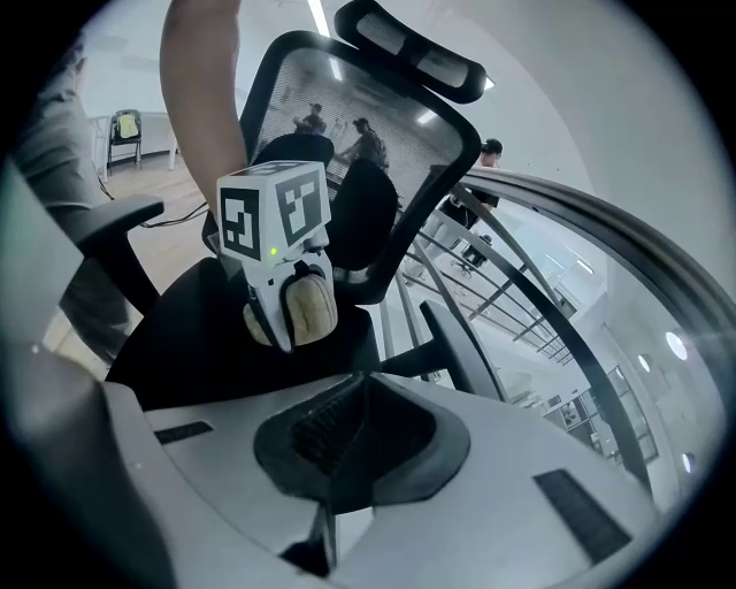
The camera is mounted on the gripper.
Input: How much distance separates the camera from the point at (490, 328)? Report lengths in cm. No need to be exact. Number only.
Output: 207
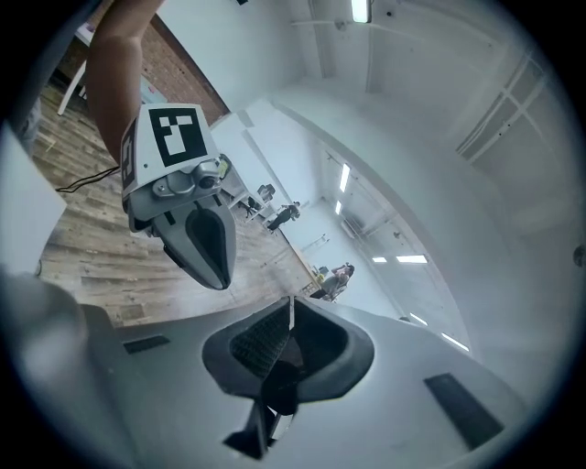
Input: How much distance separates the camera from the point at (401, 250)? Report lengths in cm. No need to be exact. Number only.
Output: 426
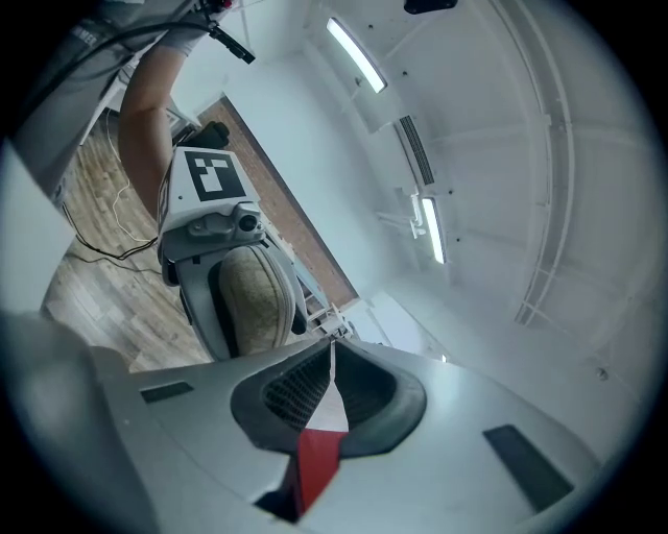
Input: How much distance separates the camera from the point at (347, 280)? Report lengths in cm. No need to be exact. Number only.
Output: 409
